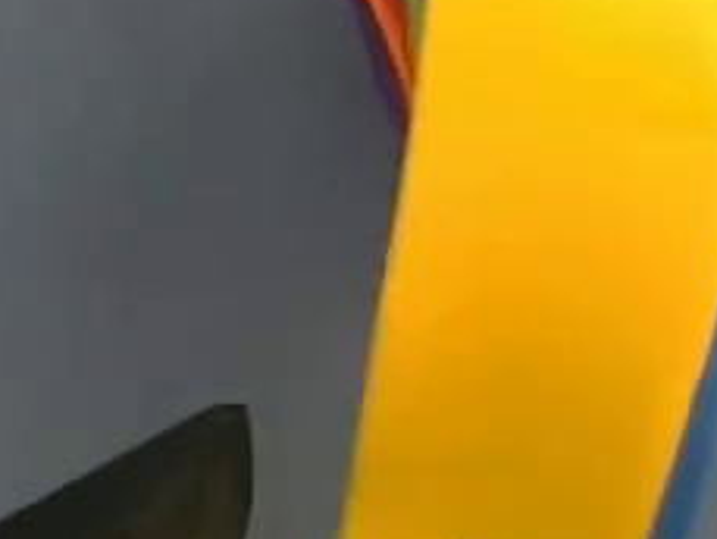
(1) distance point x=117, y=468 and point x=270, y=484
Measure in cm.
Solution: Approximately 6.5 cm
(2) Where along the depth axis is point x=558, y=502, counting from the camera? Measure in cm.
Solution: Approximately 7.9 cm
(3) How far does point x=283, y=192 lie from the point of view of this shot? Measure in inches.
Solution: Approximately 6.6 in
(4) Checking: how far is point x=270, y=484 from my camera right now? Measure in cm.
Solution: Approximately 15.4 cm
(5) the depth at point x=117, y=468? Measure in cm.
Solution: Approximately 9.1 cm
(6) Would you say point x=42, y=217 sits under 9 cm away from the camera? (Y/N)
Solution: N
